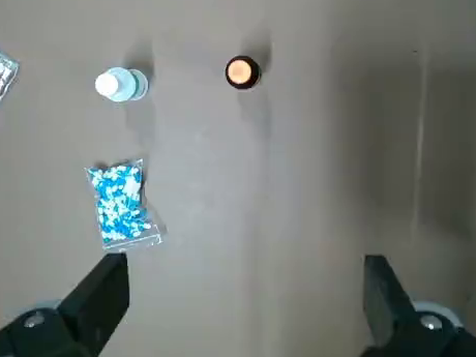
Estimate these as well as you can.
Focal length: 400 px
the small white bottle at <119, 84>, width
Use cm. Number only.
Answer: 4.6
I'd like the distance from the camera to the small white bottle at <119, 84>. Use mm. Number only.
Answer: 518
